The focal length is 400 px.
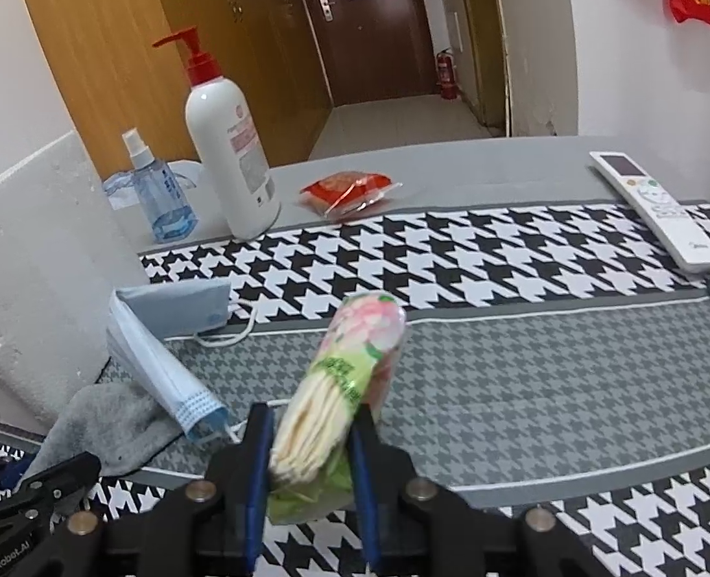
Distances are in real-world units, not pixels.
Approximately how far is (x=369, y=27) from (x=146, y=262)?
357.1 centimetres

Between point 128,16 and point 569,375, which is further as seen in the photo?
point 128,16

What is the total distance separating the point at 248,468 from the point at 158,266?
0.329 metres

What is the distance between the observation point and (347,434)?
0.104m

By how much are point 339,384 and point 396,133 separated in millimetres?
2813

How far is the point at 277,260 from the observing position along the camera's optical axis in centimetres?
31.9

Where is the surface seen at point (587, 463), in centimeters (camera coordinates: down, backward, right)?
(7.8, -14.9, 11.1)

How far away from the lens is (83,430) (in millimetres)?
187

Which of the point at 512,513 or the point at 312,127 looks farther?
the point at 312,127

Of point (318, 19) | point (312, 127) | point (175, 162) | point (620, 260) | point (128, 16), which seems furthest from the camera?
point (318, 19)

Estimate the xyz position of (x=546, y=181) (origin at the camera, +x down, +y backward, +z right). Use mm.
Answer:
(-104, -345, 187)

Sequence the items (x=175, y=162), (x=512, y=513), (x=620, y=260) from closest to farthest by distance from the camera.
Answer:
1. (x=512, y=513)
2. (x=620, y=260)
3. (x=175, y=162)

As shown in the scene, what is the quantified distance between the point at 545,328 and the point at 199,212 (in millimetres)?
382

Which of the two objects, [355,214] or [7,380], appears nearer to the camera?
[7,380]

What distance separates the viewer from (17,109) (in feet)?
3.093

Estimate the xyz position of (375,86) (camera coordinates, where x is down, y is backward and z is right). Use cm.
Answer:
(-190.2, -341.0, 23.1)

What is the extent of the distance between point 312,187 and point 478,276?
0.189 metres

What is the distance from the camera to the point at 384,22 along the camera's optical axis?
299.3 centimetres

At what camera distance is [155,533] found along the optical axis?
5.6 cm

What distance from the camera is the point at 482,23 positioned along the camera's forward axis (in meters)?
2.044

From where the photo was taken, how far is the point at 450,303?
24.6cm

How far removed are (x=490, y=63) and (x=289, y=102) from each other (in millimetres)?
1347

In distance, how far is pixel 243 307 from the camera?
0.921 feet
